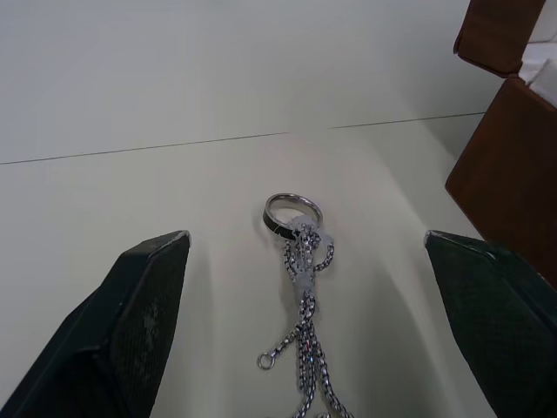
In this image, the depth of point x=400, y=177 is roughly 6.3 inches.
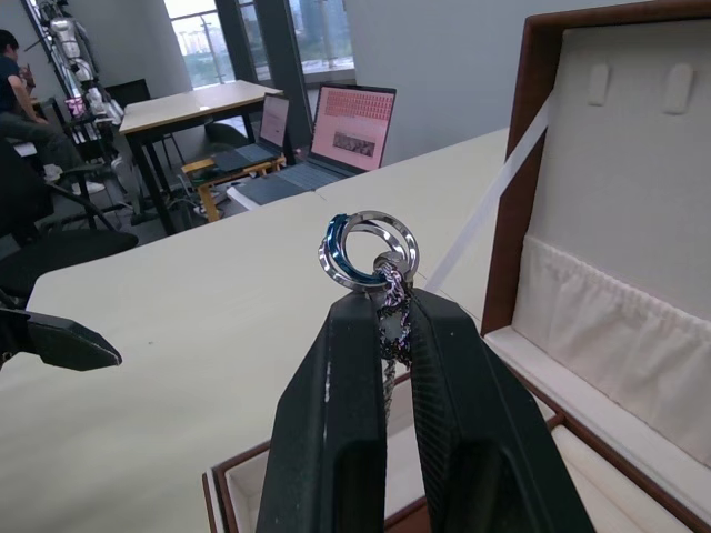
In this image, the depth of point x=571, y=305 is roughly 8.9 inches.
